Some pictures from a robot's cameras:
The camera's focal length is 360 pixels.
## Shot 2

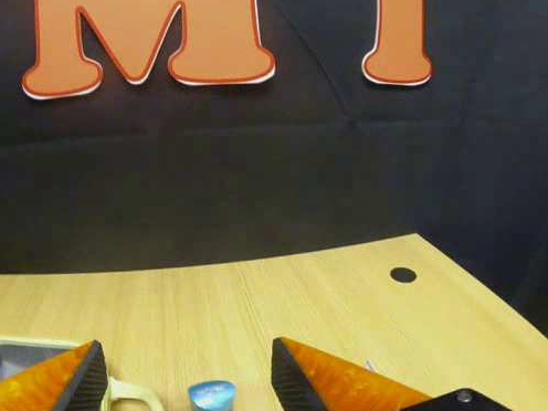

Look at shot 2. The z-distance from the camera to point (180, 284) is 625 millimeters.
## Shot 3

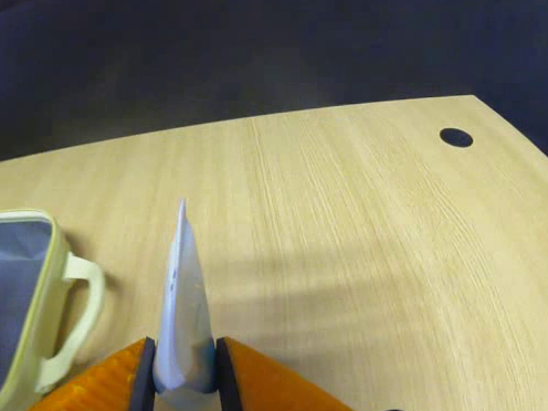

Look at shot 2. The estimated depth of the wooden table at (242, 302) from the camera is 589 millimeters.
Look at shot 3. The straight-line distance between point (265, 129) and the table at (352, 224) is 251 millimeters.
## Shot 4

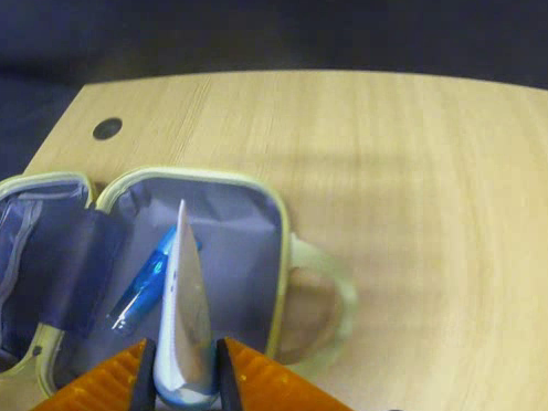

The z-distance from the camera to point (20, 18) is 382 millimeters.
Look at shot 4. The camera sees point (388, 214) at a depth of 406 millimeters.
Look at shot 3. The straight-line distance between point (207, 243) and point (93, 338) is 176 millimeters.
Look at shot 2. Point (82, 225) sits 544 millimeters from the camera.
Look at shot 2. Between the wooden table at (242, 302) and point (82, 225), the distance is 315 millimeters.
